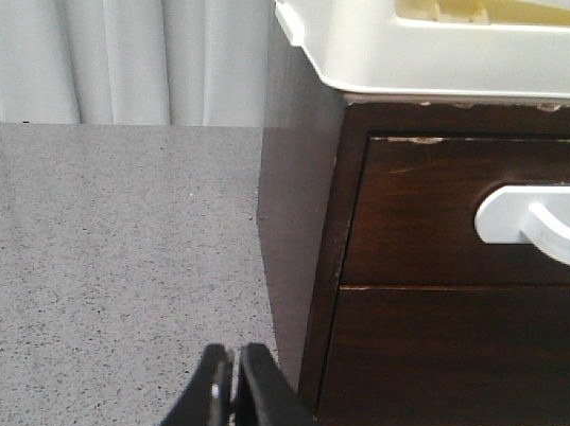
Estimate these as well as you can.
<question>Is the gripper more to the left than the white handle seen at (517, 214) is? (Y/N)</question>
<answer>Y</answer>
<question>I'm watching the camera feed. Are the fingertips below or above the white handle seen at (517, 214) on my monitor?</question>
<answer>below</answer>
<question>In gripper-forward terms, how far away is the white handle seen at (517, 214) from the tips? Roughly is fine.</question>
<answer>5 in</answer>
